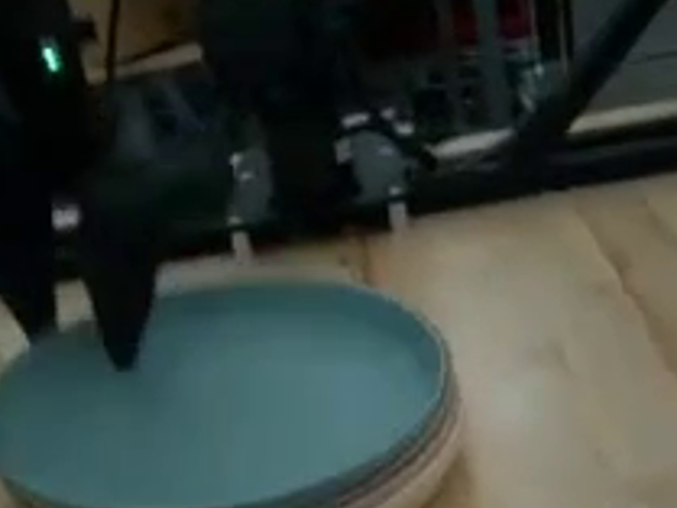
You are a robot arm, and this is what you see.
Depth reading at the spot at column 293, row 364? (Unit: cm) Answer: around 46.7 cm
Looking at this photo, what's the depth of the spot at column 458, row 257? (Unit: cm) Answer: around 63.6 cm
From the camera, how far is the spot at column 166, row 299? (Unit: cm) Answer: around 49.1 cm
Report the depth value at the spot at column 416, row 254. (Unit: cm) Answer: around 65.5 cm
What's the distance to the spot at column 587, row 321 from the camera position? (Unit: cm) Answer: around 51.9 cm
